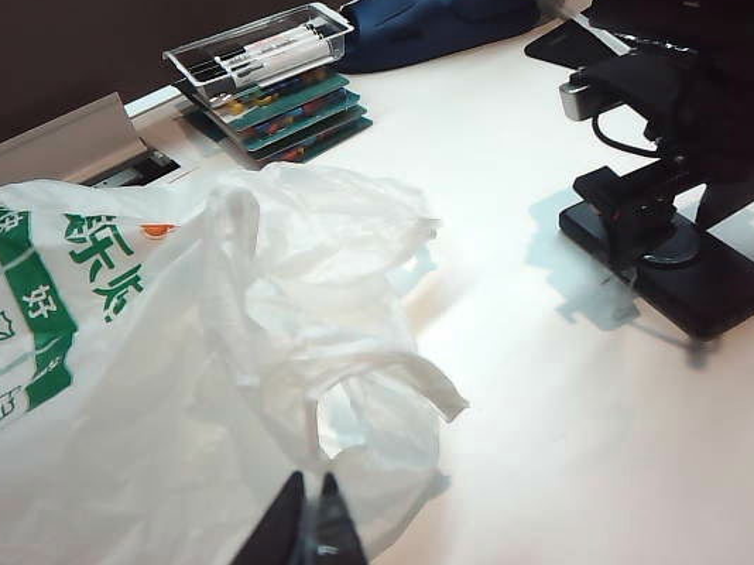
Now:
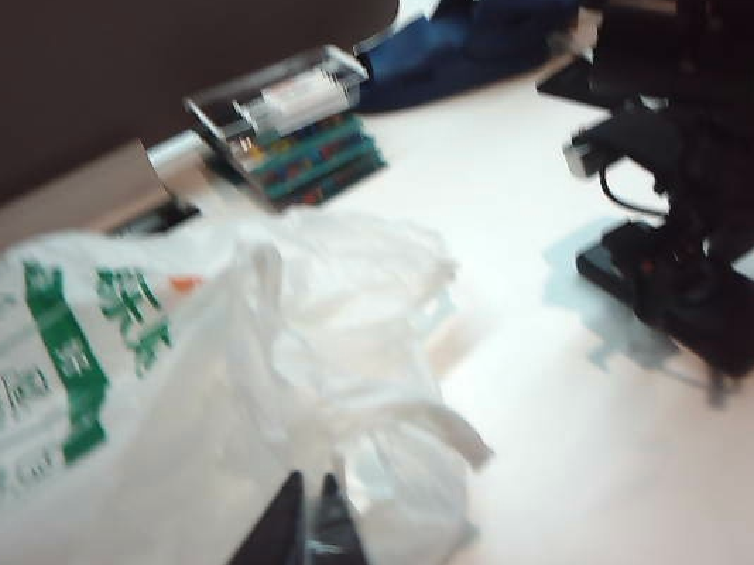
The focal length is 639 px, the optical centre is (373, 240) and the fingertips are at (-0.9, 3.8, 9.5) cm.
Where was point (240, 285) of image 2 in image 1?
[214, 229]
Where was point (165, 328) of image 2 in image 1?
[136, 274]
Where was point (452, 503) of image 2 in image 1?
[426, 452]
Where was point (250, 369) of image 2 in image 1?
[223, 313]
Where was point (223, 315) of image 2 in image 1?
[197, 260]
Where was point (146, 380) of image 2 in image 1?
[115, 325]
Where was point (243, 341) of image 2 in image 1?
[216, 285]
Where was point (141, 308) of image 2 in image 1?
[112, 254]
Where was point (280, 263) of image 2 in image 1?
[257, 210]
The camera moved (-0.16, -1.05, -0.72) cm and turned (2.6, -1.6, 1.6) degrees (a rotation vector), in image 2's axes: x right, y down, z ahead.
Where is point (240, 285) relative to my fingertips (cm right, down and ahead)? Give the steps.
Same point in image 1: (214, 229)
Lens distortion: small
Without the rotation = (214, 229) rotated by (-2.6, 1.6, -1.6) degrees = (233, 262)
Disparity in y = 262 − 285 = -23 px
Pixels from centre = 262 − 240 = 22 px
Depth = (focal length × move down − pixels from centre × move ahead) ÷ disparity = (639 × (-1.05) − 22 × (-0.72)) ÷ (-23) = (-670.95 − (-15.84)) ÷ (-23) = -655.11 ÷ (-23) = 28.5 cm
Right of the camera = (x − centre x) × depth ÷ focal length = (240 − 373) × 28.5 ÷ 639 = -5.9 cm
Down from the camera = (y − centre y) × depth ÷ focal length = (285 − 240) × 28.5 ÷ 639 = 2.0 cm
Offset = (right, down, depth) − fingertips = (-5.9, 2.0, 28.5) − (-0.9, 3.8, 9.5) = (-5.0, -1.8, 19.0) cm
Is that point where the fingertips would close? no
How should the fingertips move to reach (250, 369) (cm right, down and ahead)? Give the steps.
Same point in image 1: (223, 313)
Lens distortion: small
Without the rotation = (223, 313) rotated by (-2.6, 1.6, -1.6) degrees = (243, 346)
Disparity in y = 346 − 369 = -23 px
Pixels from centre = 346 − 240 = 106 px
Depth = (focal length × move down − pixels from centre × move ahead) ÷ disparity = (639 × (-1.05) − 106 × (-0.72)) ÷ (-23) = (-670.95 − (-76.32)) ÷ (-23) = -594.63 ÷ (-23) = 25.9 cm
Right of the camera = (x − centre x) × depth ÷ focal length = (250 − 373) × 25.9 ÷ 639 = -5.0 cm
Down from the camera = (y − centre y) × depth ÷ focal length = (369 − 240) × 25.9 ÷ 639 = 5.2 cm
Offset = (right, down, depth) − fingertips = (-5.0, 5.2, 25.9) − (-0.9, 3.8, 9.5) = (-4.1, 1.4, 16.4) cm
Is that point where the fingertips would close? no
